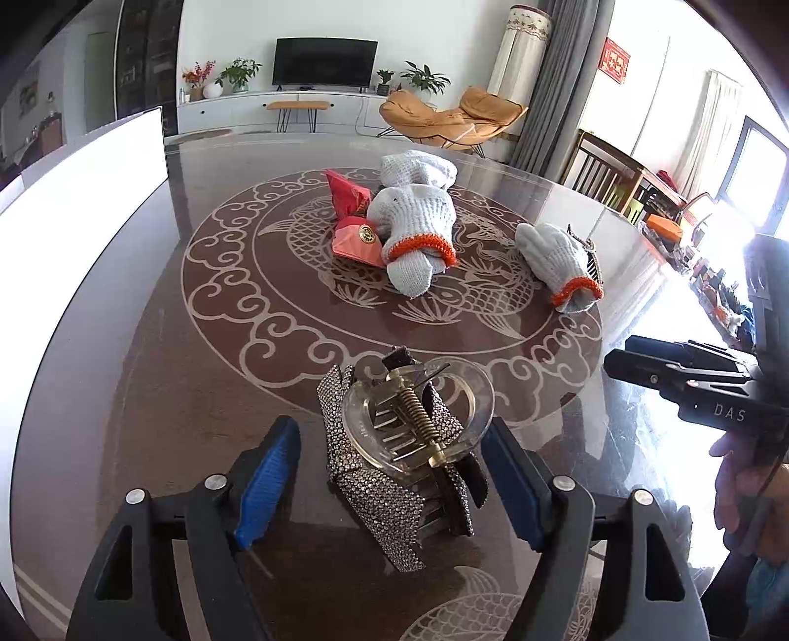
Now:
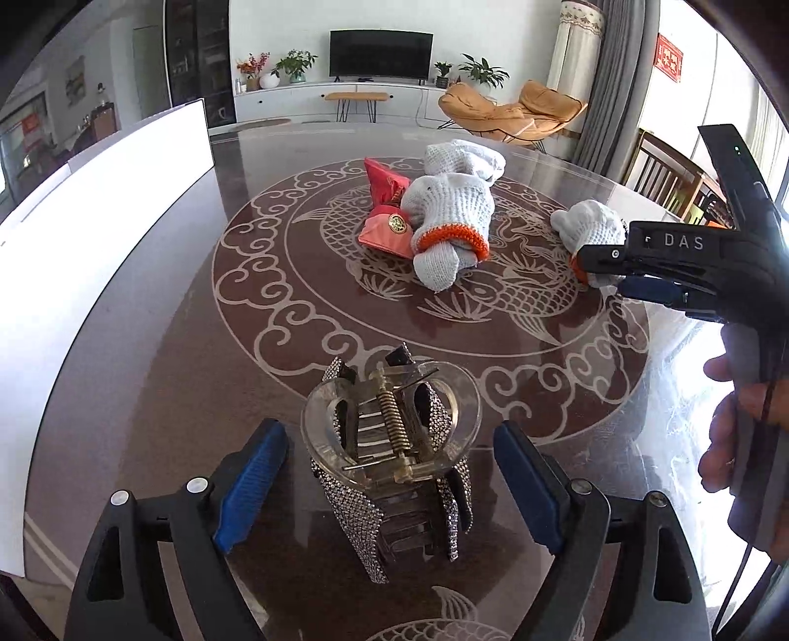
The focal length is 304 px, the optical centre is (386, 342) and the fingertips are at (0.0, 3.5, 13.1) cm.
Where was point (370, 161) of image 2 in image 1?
[331, 172]
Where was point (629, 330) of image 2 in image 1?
[583, 321]
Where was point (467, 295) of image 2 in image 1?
[436, 299]
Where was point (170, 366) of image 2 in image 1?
[150, 385]
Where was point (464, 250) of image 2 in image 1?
[434, 257]
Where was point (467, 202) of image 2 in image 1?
[433, 212]
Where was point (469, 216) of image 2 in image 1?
[436, 225]
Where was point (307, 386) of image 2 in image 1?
[301, 395]
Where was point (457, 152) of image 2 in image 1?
[413, 162]
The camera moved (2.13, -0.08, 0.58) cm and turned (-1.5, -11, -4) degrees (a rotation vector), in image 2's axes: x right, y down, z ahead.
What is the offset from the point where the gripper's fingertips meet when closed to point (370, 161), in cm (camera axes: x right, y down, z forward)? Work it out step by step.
Same point in image 1: (331, 172)
Lens distortion: too large to triangulate
Depth by eye ≈ 22.3 cm
Right of the camera ≈ -1.4 cm
Down from the camera ≈ -15.2 cm
Offset = (right, down, depth) - fingertips = (-1.4, -15.2, 22.3) - (0.0, 3.5, 13.1) = (-1.4, -18.7, 9.2) cm
Between the fingers? no
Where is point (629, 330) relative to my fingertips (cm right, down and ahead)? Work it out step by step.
Same point in image 1: (583, 321)
Lens distortion: too large to triangulate
Depth by eye ≈ 17.0 cm
Right of the camera ≈ 17.9 cm
Down from the camera ≈ -0.9 cm
Offset = (right, down, depth) - fingertips = (17.9, -0.9, 17.0) - (0.0, 3.5, 13.1) = (17.9, -4.4, 3.9) cm
Between the fingers? no
